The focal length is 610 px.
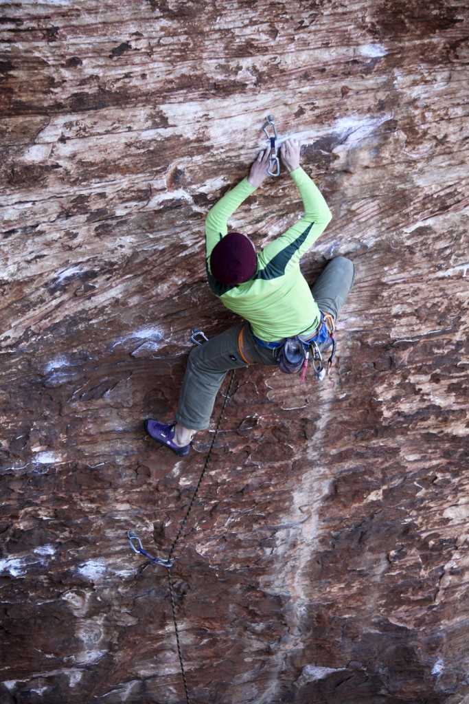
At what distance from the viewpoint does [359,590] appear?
685 cm

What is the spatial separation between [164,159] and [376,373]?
109 inches

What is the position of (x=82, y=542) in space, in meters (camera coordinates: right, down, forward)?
(-1.52, 1.91, 6.09)

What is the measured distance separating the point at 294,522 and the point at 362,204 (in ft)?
10.9

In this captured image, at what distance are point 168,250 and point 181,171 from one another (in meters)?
0.65

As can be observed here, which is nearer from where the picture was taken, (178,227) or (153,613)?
(178,227)

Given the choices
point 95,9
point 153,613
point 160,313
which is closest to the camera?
point 95,9

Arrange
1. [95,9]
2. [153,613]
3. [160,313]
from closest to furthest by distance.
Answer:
[95,9] → [160,313] → [153,613]

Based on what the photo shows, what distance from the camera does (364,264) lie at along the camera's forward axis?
5367mm

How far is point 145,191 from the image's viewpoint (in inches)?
191

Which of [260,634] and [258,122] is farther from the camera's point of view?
[260,634]

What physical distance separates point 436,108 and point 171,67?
7.06ft

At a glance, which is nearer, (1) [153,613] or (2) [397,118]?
(2) [397,118]

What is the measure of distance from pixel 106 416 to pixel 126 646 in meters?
2.74

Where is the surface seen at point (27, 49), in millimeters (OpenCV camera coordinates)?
(-1485, -2162, 4363)

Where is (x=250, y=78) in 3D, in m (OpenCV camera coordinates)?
(0.13, -2.11, 4.70)

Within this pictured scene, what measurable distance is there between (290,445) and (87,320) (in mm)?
2320

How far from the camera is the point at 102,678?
677 cm

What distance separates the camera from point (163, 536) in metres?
6.21

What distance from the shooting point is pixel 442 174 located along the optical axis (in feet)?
16.9

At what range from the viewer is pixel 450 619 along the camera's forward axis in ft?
23.5

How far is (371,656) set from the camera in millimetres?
7246

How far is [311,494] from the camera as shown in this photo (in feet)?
20.8
